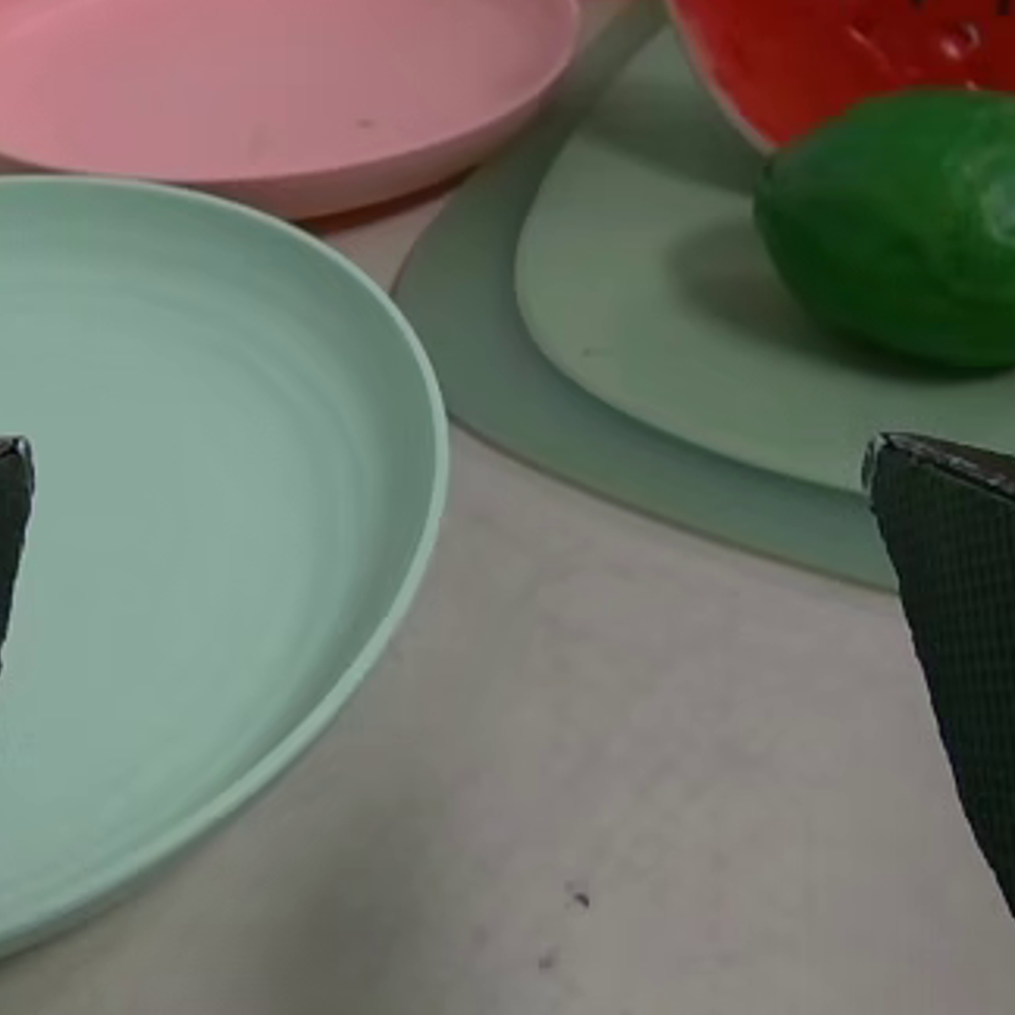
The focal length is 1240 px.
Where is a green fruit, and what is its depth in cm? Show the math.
Pixel: (953, 227)
Edges: (907, 355), (995, 94)
Size in the image = √((995 - 907)² + (355 - 94)²) = 275 px
Real size ≈ 5.0 cm
Distance from the camera = focal length · real size / size in the image = 1240 · 5.0 / 275 = 22.5 cm
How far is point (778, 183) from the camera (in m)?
0.240
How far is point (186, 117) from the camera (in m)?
0.346
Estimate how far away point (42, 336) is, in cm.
26.7
